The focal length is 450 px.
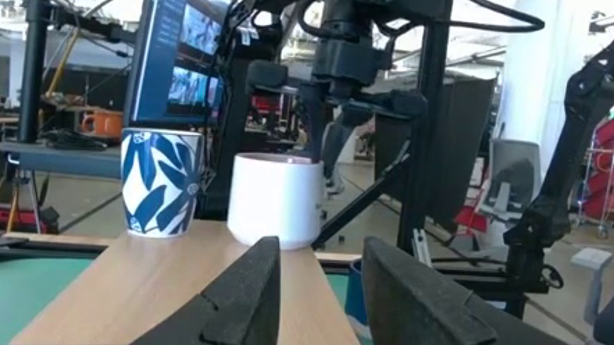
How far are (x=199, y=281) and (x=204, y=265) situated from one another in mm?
38

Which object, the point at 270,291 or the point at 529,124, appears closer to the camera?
the point at 270,291

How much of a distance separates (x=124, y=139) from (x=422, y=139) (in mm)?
414

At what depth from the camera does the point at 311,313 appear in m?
0.30

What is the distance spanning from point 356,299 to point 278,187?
0.28 m

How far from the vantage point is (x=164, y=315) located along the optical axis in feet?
0.92

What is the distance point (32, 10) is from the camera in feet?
3.51

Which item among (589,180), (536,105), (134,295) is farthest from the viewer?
(589,180)

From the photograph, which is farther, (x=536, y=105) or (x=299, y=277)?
(x=536, y=105)

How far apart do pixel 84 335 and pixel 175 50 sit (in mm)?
965

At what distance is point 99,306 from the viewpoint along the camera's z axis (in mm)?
277

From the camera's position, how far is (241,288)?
0.246 ft

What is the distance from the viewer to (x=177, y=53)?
3.634 feet

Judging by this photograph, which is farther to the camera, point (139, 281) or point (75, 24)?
point (75, 24)

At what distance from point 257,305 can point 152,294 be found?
0.26 metres

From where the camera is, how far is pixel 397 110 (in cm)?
48.6

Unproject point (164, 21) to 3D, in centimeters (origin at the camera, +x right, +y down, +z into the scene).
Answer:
(-33.0, -34.8, 102.3)

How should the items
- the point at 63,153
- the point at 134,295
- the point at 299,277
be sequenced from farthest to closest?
the point at 63,153
the point at 299,277
the point at 134,295

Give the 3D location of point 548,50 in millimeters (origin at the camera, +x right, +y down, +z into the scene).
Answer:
(1690, -855, 3253)

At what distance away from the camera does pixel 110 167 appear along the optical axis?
1.15 m

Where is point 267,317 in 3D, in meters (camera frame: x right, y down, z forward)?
(-0.007, 0.025, 0.078)

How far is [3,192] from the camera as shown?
116.90 inches

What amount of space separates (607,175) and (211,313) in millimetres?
4904
